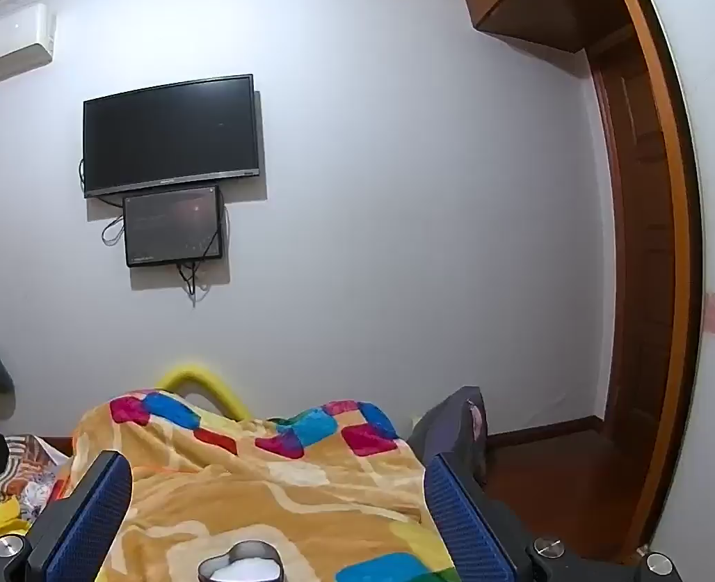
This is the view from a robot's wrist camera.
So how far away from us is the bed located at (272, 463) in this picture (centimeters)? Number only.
86.4

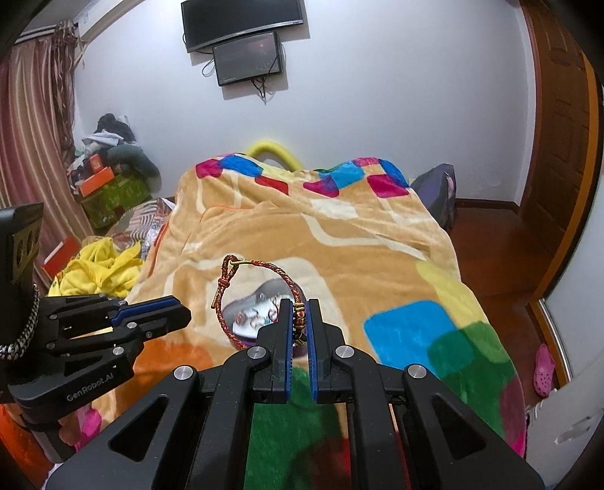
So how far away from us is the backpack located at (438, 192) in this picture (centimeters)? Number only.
114.8

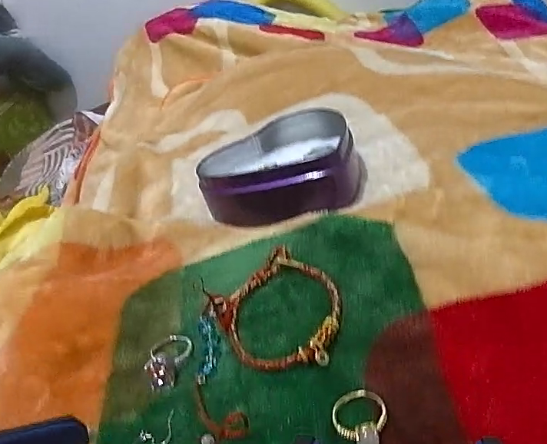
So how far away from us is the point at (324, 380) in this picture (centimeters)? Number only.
17.0

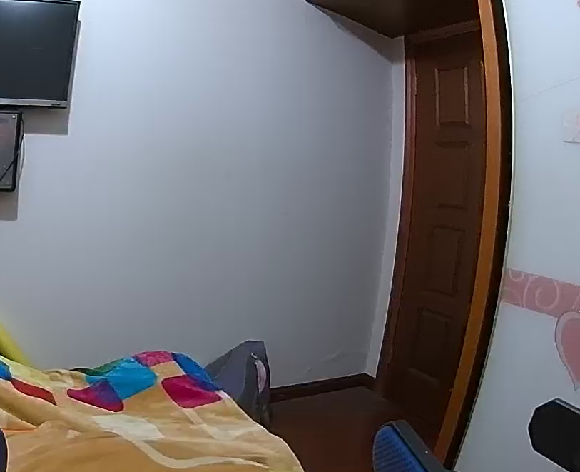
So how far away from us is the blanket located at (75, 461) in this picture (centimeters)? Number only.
45.5

